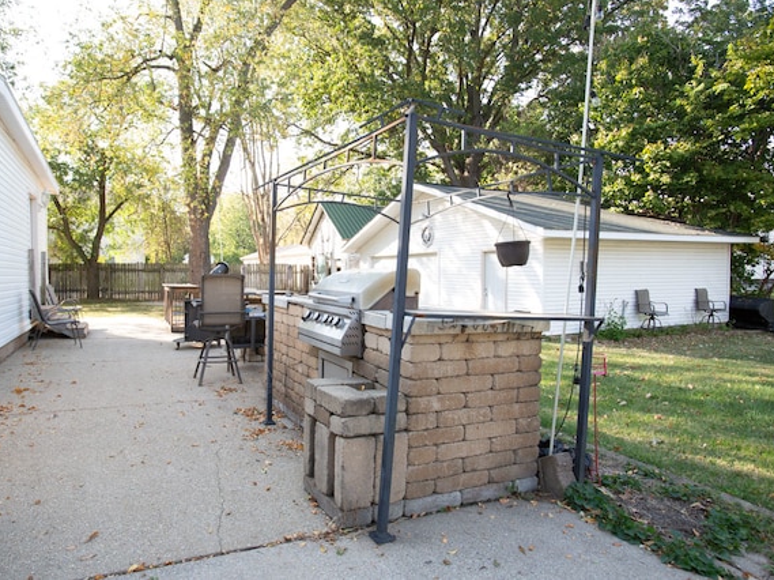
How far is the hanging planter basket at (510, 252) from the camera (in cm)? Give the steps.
Edges: (495, 251), (530, 251)
Physical span ≈ 24.7 cm
Span in pixels = 530 − 495 = 35 px
Focal length ≈ 530 px
Distance from the camera = focal length × physical span / span in pixels = 530 × 24.7 / 35 = 374.0 cm
